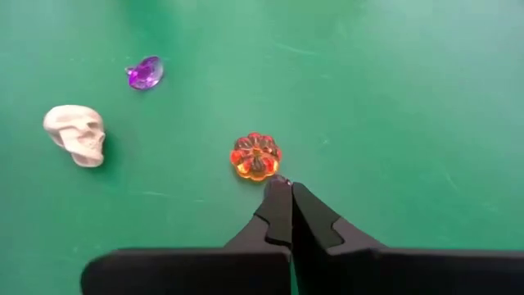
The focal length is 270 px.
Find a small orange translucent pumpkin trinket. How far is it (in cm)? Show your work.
Location: (255, 156)
Edge pixels: (232, 151), (279, 162)
Span in the image = sqrt((279 - 232)^2 + (162 - 151)^2) = 48 px
True span: about 2.4 cm
Depth = focal length * true span / span in the image = 270 * 2.4 / 48 = 13.5 cm
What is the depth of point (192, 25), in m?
0.19
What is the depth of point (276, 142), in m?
0.14
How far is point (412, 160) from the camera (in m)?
0.14
